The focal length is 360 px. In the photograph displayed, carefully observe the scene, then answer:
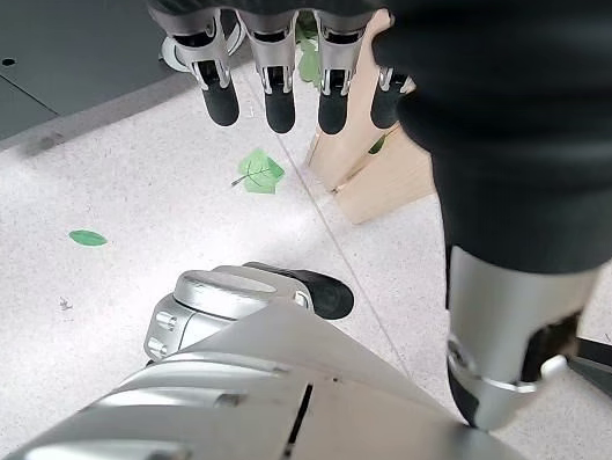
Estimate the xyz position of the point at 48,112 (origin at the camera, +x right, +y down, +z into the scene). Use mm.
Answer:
(-366, -166, 541)

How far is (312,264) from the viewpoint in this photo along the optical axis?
23.83 inches

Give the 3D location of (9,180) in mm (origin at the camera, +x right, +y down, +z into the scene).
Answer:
(-447, -74, 573)

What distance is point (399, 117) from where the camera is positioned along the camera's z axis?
66 mm

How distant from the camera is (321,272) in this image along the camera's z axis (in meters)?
0.60

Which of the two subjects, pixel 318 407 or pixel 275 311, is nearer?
pixel 318 407

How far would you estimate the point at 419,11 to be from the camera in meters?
0.05

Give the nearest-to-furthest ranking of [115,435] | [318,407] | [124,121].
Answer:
1. [115,435]
2. [318,407]
3. [124,121]

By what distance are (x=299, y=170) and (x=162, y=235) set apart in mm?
247

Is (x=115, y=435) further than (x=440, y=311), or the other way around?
(x=440, y=311)

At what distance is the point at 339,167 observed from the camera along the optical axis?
0.54 metres

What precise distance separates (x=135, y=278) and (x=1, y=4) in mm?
359

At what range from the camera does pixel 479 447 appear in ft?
0.30

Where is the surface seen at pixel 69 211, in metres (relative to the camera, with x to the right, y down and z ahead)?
(-0.360, -0.027, 0.575)

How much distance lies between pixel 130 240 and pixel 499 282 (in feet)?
1.97

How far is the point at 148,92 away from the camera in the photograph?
24.38 inches

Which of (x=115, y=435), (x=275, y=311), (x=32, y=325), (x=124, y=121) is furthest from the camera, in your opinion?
(x=124, y=121)

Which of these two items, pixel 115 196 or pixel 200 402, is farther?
pixel 115 196

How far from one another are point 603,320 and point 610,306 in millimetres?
33

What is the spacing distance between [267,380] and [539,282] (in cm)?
8.1

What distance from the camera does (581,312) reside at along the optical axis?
6.4cm

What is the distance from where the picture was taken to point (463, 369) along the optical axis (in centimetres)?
7.9

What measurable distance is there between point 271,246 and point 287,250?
0.03m
